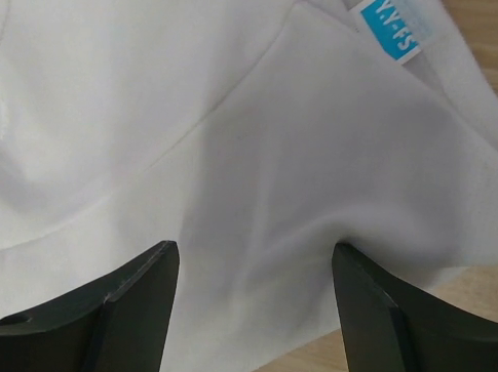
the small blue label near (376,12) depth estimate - 13.4 centimeters.
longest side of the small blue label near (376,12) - 2.5 centimeters.
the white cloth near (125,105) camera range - 16.5 centimeters.
